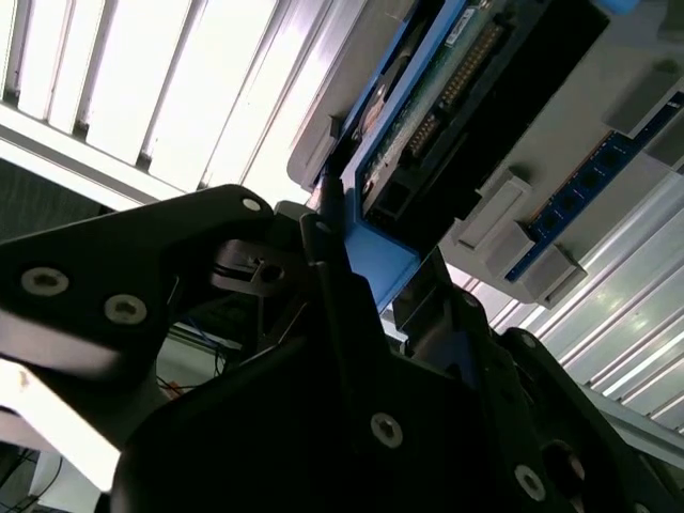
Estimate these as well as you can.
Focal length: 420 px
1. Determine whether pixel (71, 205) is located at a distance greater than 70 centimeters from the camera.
Yep.
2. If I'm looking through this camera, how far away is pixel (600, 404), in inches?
14.8 inches.
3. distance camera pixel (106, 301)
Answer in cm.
6.5 centimeters.
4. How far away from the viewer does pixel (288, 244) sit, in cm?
10.9 centimeters.
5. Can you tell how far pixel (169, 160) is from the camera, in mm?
262 millimeters.
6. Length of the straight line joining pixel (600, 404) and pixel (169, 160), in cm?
40.7 centimeters.
